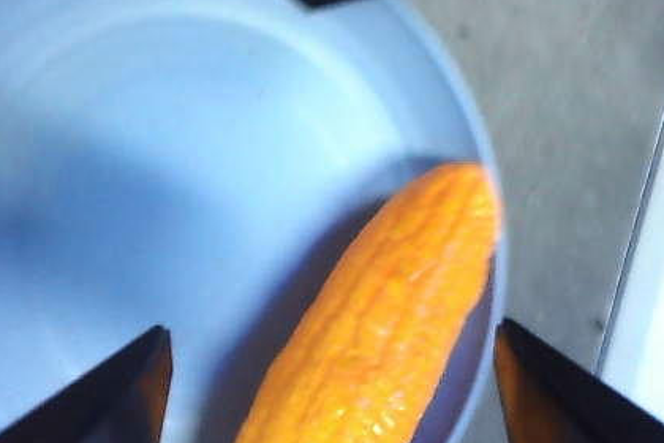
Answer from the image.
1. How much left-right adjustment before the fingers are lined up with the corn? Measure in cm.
Right 0.8 cm
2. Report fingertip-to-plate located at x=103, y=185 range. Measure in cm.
Approx. 14.5 cm
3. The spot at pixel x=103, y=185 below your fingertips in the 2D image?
No
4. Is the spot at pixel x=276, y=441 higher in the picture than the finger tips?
No
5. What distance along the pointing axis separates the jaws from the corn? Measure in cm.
Approx. 7.9 cm
